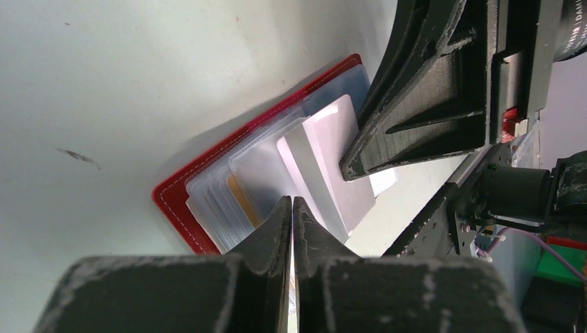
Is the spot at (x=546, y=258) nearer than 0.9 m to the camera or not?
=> yes
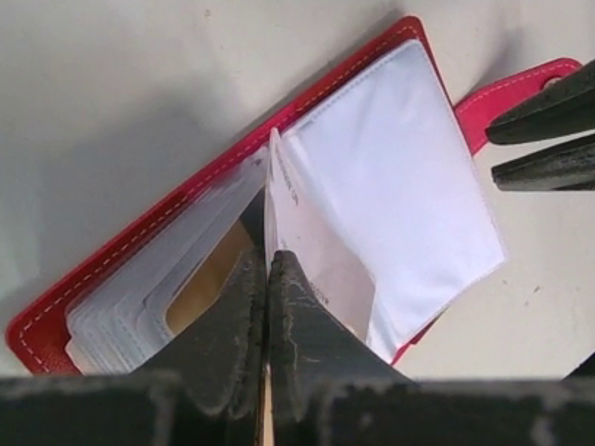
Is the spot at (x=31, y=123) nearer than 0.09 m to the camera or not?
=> no
